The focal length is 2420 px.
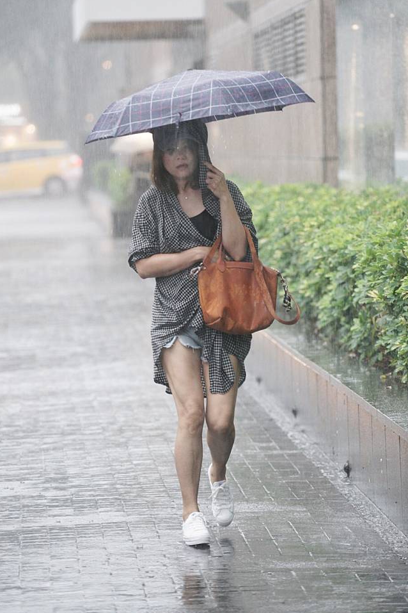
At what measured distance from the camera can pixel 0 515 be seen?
11250mm

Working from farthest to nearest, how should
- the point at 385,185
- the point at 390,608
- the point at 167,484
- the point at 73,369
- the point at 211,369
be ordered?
the point at 385,185, the point at 73,369, the point at 167,484, the point at 211,369, the point at 390,608

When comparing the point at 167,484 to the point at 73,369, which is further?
the point at 73,369

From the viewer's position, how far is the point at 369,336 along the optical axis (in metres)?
13.7

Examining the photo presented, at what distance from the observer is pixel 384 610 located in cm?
864

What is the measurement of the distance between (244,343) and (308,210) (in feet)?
28.7

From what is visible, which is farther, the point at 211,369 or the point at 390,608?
the point at 211,369

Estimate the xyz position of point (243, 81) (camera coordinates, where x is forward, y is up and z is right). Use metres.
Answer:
(10.18, 0.95, 0.17)

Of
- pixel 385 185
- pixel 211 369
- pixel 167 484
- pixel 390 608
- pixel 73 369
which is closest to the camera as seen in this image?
pixel 390 608

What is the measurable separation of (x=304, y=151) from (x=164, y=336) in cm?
1747

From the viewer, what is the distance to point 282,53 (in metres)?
29.9

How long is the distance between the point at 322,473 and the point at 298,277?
5271 mm

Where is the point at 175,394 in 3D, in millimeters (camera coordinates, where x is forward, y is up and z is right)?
(10492, -383, -124)

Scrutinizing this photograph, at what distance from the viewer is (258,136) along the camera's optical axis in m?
33.3

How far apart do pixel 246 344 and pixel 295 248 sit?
7.31 metres

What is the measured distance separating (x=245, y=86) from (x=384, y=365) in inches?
151

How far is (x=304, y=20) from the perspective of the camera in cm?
2726

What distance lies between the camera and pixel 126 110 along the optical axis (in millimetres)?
10195

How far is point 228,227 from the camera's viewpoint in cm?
1016

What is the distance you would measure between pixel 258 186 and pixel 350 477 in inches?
575

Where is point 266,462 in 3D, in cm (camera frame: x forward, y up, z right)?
(1327, -85, 34)

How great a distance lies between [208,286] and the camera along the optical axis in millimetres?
10141

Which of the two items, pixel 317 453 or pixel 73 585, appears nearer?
pixel 73 585
